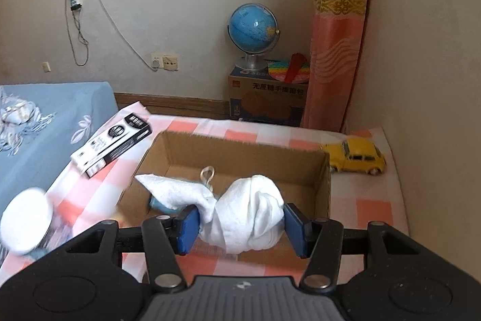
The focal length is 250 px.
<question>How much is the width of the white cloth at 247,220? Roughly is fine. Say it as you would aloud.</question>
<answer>Four centimetres.</answer>
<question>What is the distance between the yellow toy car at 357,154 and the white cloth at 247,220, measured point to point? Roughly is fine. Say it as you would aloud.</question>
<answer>Twenty-seven centimetres.</answer>
